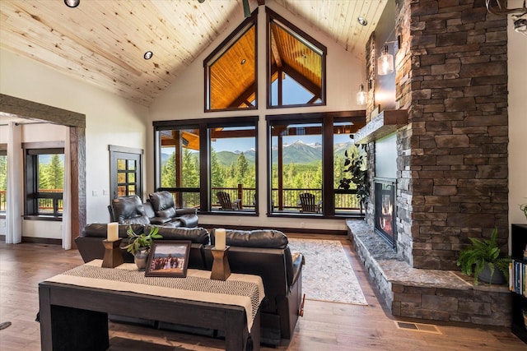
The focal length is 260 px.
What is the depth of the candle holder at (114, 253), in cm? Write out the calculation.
Edges: (112, 240), (112, 268)
True size ≈ 23.2 cm
Size in the image = 268 − 240 = 28 px
Depth = focal length × true size ÷ size in the image = 260 × 23.2 ÷ 28 = 215.4 cm
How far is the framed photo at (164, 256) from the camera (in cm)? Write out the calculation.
Edges: (147, 258), (188, 258)
True size ≈ 32.6 cm
Size in the image = 188 − 147 = 41 px
Depth = focal length × true size ÷ size in the image = 260 × 32.6 ÷ 41 = 206.7 cm
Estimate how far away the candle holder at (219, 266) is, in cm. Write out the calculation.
Edges: (220, 249), (220, 280)
True size ≈ 23.3 cm
Size in the image = 280 − 249 = 31 px
Depth = focal length × true size ÷ size in the image = 260 × 23.3 ÷ 31 = 195.4 cm
